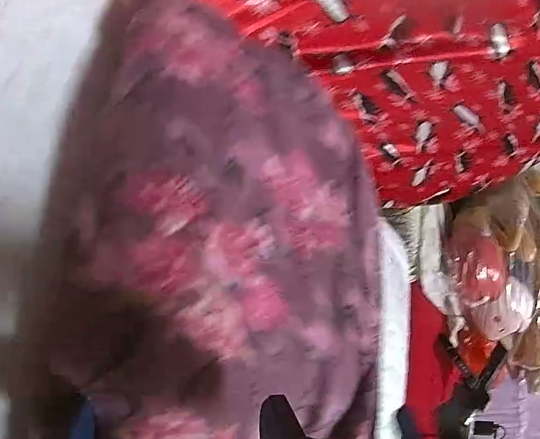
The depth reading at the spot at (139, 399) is 10.9 centimeters.
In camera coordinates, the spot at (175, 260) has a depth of 13.0 centimeters.
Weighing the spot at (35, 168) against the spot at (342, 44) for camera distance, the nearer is the spot at (35, 168).
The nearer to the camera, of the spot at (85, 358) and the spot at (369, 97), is the spot at (85, 358).
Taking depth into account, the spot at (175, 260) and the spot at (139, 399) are 4.7 centimeters apart.
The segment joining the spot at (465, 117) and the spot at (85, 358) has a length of 44.9 centimeters.
